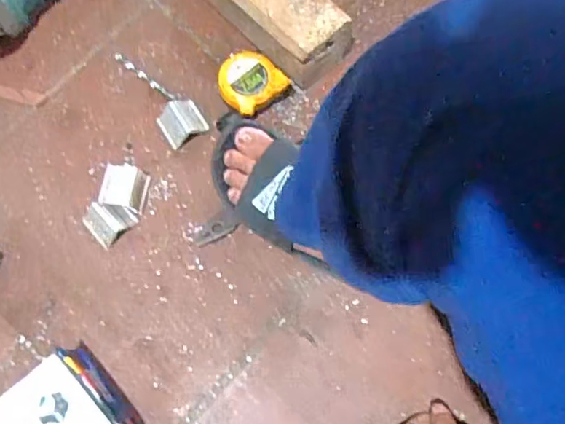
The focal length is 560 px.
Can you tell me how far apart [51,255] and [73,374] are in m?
0.153

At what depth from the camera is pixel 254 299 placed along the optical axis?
63.6 centimetres

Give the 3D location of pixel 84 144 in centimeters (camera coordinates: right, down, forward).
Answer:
(-24.1, -8.2, 67.7)

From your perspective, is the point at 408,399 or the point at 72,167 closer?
the point at 408,399

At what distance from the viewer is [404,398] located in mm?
608

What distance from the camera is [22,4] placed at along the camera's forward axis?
26.44 inches

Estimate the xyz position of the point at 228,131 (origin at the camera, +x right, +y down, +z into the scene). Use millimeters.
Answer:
(-60, -88, 613)

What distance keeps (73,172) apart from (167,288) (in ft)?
0.600

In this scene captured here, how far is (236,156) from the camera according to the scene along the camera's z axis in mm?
615

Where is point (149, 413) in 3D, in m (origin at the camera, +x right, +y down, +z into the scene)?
(-0.144, 0.219, 0.606)

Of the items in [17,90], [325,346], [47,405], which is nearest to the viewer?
[47,405]

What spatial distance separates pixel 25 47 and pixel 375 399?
60.2 cm

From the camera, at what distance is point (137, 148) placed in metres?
0.676

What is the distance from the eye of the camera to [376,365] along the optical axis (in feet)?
2.029

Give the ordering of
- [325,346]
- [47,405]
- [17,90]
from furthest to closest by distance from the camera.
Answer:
[17,90] > [325,346] > [47,405]

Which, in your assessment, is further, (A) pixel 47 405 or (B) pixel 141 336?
(B) pixel 141 336

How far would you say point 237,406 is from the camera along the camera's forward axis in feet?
2.004

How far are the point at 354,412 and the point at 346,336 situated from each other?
82mm

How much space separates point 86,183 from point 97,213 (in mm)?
51

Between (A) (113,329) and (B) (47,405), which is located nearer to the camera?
(B) (47,405)

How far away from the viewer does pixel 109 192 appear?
63.5 centimetres

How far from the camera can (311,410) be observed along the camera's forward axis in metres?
0.611

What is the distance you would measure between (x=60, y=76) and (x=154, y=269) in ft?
0.896
